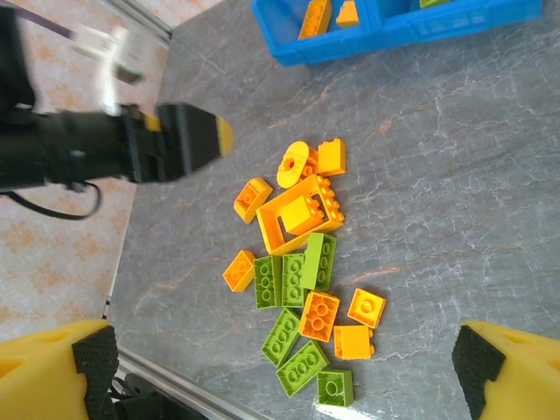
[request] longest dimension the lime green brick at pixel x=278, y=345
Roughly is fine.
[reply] Approximately 7 cm
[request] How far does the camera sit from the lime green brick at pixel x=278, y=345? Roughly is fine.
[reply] Approximately 41 cm
